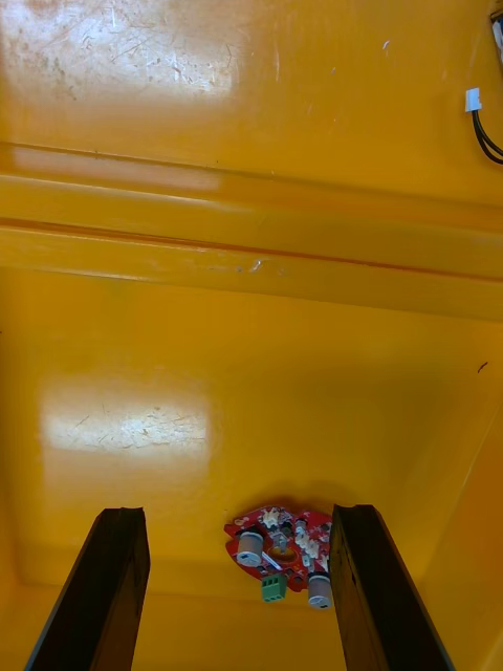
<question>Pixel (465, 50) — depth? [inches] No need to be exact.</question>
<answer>It's roughly 7 inches from the lens.</answer>
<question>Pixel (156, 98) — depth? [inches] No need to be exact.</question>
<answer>It's roughly 7 inches from the lens.</answer>
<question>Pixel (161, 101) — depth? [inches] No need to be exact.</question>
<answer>It's roughly 7 inches from the lens.</answer>
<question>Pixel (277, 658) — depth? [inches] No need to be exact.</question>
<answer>It's roughly 11 inches from the lens.</answer>
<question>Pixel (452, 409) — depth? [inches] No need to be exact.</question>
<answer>It's roughly 9 inches from the lens.</answer>
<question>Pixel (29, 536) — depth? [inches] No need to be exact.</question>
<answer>It's roughly 11 inches from the lens.</answer>
